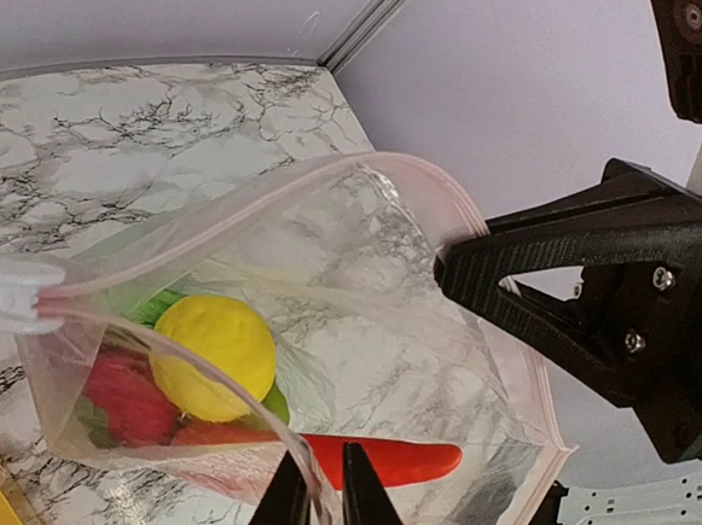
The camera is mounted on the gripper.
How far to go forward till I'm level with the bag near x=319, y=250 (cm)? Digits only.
39.2
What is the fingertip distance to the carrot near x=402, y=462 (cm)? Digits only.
11.0
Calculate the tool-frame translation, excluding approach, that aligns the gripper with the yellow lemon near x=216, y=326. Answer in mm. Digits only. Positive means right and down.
[-60, 44]
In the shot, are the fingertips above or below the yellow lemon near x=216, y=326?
below
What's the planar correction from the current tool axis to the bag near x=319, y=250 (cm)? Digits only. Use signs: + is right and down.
[-0.6, 12.6]
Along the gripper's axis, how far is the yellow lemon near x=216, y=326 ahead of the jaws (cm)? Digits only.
11.8
